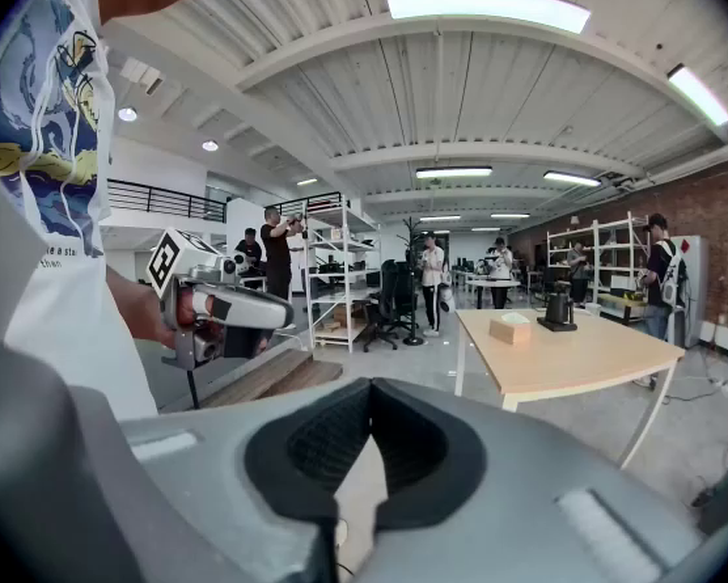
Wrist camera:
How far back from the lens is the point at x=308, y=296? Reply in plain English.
The depth of the point at x=308, y=296 is 8.4ft.

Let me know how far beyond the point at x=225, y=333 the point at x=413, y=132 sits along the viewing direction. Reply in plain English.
The point at x=413, y=132 is more remote from the camera than the point at x=225, y=333 by 6.4ft.

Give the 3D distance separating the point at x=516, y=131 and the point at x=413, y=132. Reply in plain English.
From the point at x=516, y=131 to the point at x=413, y=132 it is 4.7ft.

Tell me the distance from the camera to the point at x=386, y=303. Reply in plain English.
From the lens, the point at x=386, y=303 is about 8.1ft away.

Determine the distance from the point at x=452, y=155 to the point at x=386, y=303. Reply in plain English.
The segment joining the point at x=452, y=155 and the point at x=386, y=303 has a length of 7.5ft.

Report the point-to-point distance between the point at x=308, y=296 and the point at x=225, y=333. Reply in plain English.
A straight line from the point at x=308, y=296 to the point at x=225, y=333 would be 8.0ft long.

